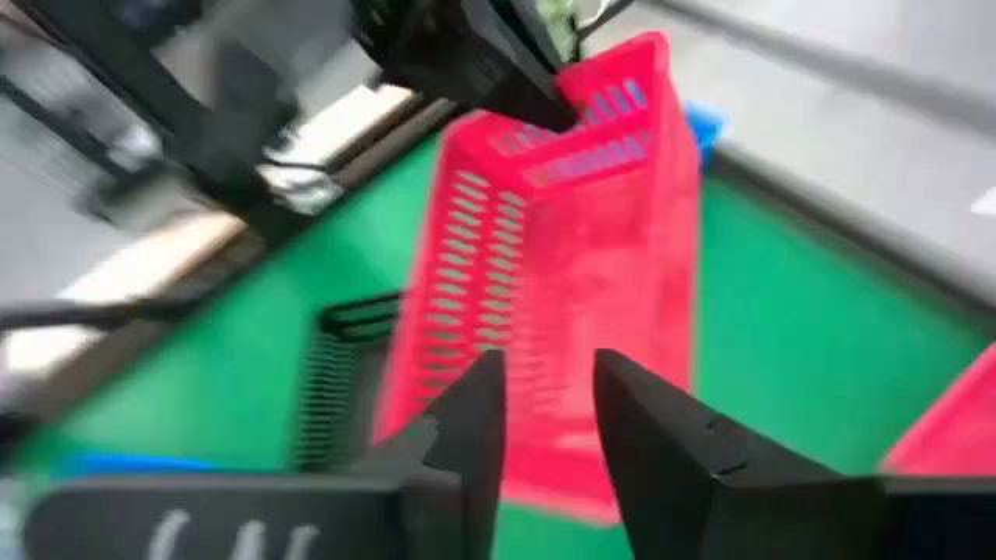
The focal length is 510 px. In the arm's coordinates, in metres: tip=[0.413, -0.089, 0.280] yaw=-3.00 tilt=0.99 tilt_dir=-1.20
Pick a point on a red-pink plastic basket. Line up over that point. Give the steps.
Red-pink plastic basket: at (554, 273)
Spot straight below the gripper: (651, 538)
Offset right in the image ≈ -0.018 m
Offset up in the image ≈ 0.096 m
Image right, in the arm's axes = (cos(yaw), sin(yaw)) = (cos(-3.00), sin(-3.00)) = (-0.990, -0.141)
Image up, in the arm's axes = (-sin(yaw), cos(yaw)) = (0.141, -0.990)
Move = offset right × image right + offset up × image up = -0.018 × (-0.990, -0.141) + 0.096 × (0.141, -0.990) = (0.031, -0.093) m
Target = tip + move = (0.413, -0.089) + (0.031, -0.093) = (0.444, -0.182) m
Length of the move = √(0.031² + (-0.093)²) = 0.098 m
Lined up already (within 0.02 m)? 0.098 ≥ 0.02, so no
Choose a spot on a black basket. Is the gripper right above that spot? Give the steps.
Black basket: at (354, 325)
Spot straight below the gripper: (651, 538)
Offset right in the image ≈ -0.234 m
Offset up in the image ≈ 0.178 m
Image right, in the arm's axes = (cos(yaw), sin(yaw)) = (cos(-3.00), sin(-3.00)) = (-0.990, -0.141)
Image up, in the arm's axes = (-sin(yaw), cos(yaw)) = (0.141, -0.990)
Move = offset right × image right + offset up × image up = -0.234 × (-0.990, -0.141) + 0.178 × (0.141, -0.990) = (0.257, -0.143) m
Target = tip + move = (0.413, -0.089) + (0.257, -0.143) = (0.670, -0.232) m
Length of the move = √(0.257² + (-0.143)²) = 0.294 m
Lined up (within 0.02 m)? 0.294 ≥ 0.02, so no
